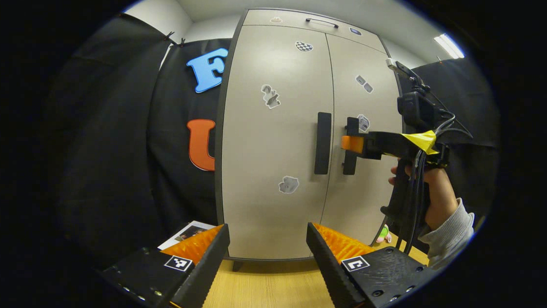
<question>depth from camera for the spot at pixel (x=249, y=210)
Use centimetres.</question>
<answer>31.9 cm</answer>
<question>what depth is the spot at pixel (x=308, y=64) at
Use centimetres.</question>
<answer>29.2 cm</answer>
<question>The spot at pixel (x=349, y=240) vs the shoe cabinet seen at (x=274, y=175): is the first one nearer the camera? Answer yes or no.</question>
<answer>yes</answer>
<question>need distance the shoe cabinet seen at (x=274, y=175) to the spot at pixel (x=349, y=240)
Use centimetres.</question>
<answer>22.6 cm</answer>
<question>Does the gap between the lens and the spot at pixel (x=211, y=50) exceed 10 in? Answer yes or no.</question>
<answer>yes</answer>
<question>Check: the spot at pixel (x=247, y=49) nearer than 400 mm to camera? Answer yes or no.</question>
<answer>yes</answer>
